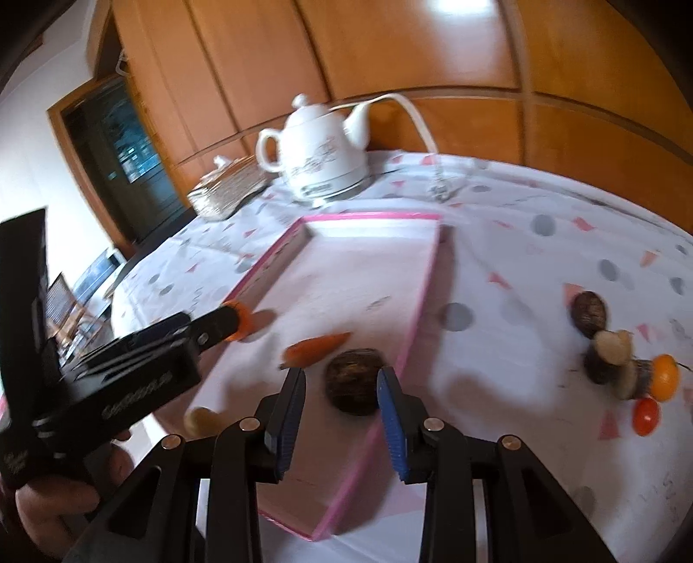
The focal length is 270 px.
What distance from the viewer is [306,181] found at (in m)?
0.405

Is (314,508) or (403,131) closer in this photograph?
(314,508)

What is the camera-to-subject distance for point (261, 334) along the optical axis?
247 mm

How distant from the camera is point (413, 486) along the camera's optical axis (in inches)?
4.97

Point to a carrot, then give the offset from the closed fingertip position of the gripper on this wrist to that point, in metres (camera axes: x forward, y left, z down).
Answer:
[316, 348], offset (0.073, 0.019, -0.001)

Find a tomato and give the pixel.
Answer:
[645, 415]

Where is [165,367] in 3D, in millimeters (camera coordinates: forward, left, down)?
(86, 68, 25)

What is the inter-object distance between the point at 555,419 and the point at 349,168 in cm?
42.3

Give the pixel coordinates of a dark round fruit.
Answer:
(589, 307)

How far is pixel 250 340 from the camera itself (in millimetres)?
245

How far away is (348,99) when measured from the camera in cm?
42.4

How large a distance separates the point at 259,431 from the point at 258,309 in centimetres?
21.5

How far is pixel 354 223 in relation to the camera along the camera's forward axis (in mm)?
312

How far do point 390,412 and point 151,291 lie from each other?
50.8 centimetres

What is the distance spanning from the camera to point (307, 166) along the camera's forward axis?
381 mm

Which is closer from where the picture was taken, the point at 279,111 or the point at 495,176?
the point at 495,176

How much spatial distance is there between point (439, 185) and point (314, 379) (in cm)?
30.2

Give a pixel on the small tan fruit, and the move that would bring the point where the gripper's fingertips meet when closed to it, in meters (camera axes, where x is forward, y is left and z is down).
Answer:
(201, 420), offset (0.043, 0.108, 0.055)

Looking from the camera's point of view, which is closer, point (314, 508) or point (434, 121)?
point (314, 508)

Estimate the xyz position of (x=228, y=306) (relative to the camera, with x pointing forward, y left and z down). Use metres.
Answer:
(0.157, 0.070, 0.003)

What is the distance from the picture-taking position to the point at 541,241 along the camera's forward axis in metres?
0.234
